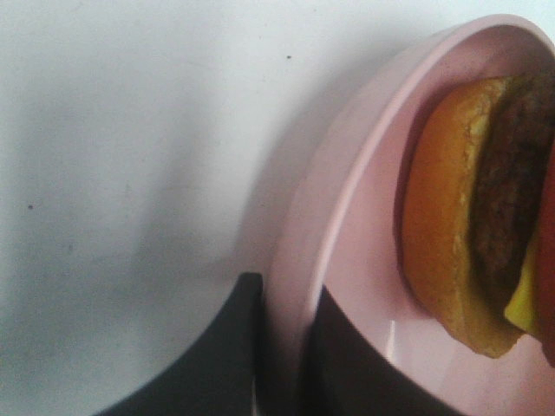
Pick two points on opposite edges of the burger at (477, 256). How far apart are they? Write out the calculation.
True size: about 8.3 cm
Endpoints: (477, 81), (477, 352)
Size in the image = 352 - 81 = 271 px
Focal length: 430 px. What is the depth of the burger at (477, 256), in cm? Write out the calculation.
Depth = focal length * true size / size in the image = 430 * 8.3 / 271 = 13.2 cm
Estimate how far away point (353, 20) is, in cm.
15.7
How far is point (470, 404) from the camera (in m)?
0.180
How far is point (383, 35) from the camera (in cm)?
16.8
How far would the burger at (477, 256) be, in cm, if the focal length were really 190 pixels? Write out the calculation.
Depth = focal length * true size / size in the image = 190 * 8.3 / 271 = 5.8 cm
